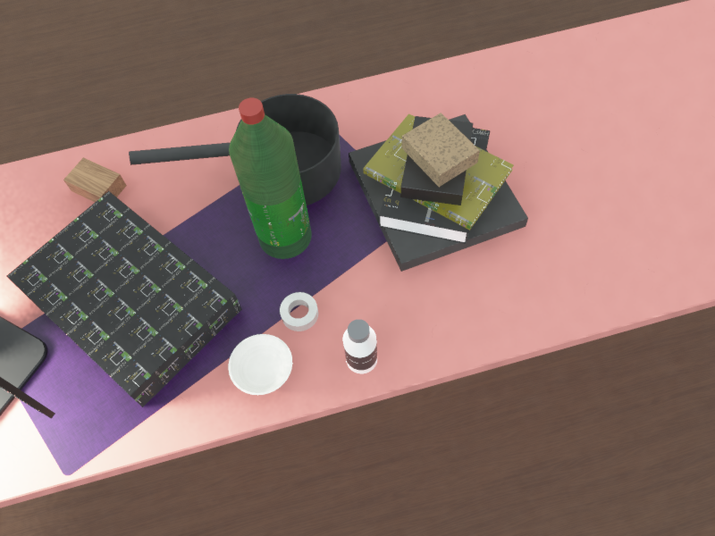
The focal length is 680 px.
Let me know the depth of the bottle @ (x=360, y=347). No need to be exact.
0.93 m
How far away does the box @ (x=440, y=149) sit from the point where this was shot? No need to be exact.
1.03 m
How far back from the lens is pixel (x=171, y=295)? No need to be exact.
1.02 m
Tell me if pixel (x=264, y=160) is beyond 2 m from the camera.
nope
